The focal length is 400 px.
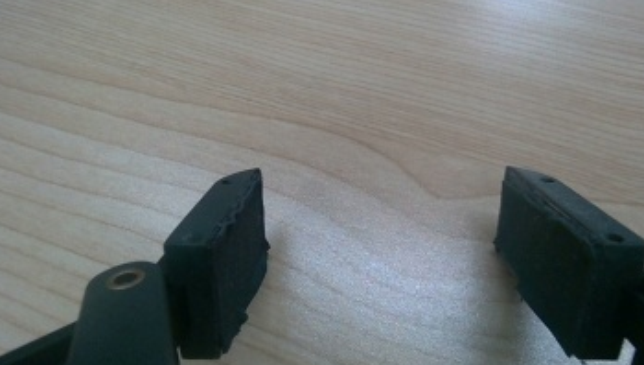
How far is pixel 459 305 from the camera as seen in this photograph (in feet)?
0.32

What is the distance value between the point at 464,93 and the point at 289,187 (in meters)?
0.07

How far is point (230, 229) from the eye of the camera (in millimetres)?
72

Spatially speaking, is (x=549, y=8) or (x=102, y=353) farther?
(x=549, y=8)

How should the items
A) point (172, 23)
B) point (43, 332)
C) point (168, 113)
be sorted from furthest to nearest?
point (172, 23) > point (168, 113) > point (43, 332)

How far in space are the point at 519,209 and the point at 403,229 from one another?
0.116 feet

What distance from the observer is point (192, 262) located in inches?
2.55

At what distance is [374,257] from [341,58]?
0.246 ft

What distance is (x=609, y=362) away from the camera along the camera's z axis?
0.09 meters

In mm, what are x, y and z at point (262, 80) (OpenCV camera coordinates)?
(-21, -36, 142)

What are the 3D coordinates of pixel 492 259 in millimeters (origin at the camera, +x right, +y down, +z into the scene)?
(45, 20, 103)

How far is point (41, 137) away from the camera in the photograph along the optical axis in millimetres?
138

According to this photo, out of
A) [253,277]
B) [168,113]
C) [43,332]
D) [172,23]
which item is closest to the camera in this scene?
[253,277]

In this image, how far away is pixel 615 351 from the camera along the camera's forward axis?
0.06 meters

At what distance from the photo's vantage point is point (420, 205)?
0.11m

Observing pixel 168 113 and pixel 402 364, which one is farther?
pixel 168 113

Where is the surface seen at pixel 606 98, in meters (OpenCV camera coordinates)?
(0.094, -0.028, 0.125)

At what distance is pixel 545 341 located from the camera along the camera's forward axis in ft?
0.30

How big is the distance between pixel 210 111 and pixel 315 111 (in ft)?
0.12

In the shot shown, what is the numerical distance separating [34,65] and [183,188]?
3.47 inches

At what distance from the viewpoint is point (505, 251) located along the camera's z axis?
99 millimetres

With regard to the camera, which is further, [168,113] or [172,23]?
[172,23]

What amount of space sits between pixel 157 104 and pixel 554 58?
0.14 m
